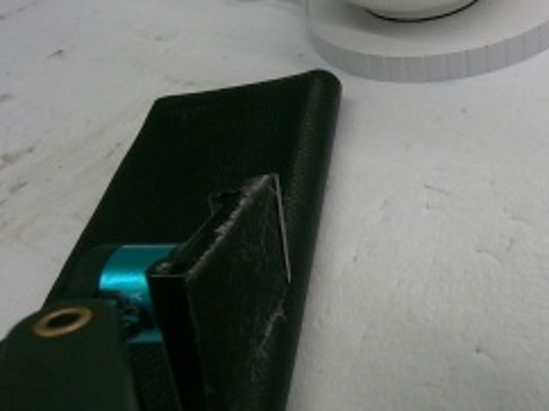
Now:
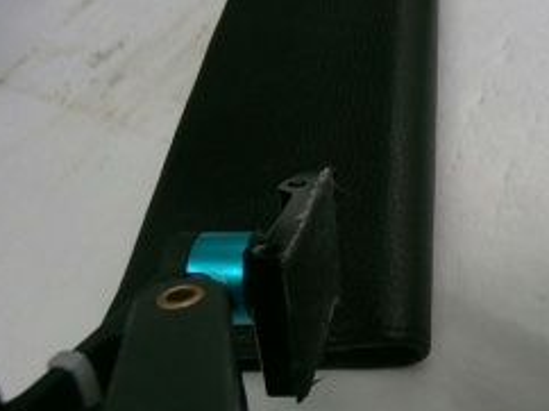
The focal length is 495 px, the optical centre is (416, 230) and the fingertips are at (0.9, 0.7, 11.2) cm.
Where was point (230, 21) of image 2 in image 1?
[141, 148]
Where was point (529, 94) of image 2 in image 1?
[395, 256]
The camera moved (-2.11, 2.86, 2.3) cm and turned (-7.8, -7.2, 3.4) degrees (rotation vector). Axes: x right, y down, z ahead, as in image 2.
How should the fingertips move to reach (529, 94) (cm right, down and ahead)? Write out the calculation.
Match in image 1: (395, 256)
Lens distortion: small
Corrected for the turn = (395, 256) rotated by (7.8, 7.2, -3.4) degrees = (457, 188)
Parallax in y = 188 − 94 = 94 px
Pixels from centre = 188 − 230 = -42 px
Depth = (focal length × move down − pixels from centre × move ahead) ÷ parallax = (495 × 2.86 − (-42) × 2.3) ÷ 94 = (1415.7 − (-96.6)) ÷ 94 = 1512.3 ÷ 94 = 16.1 cm
Right of the camera = (x − centre x) × depth ÷ focal length = (529 − 416) × 16.1 ÷ 495 = 3.7 cm
Down from the camera = (y − centre y) × depth ÷ focal length = (94 − 230) × 16.1 ÷ 495 = -4.4 cm
Offset = (right, down, depth) − fingertips = (3.7, -4.4, 16.1) − (0.9, 0.7, 11.2) = (2.8, -5.1, 4.9) cm
Between the fingers? no
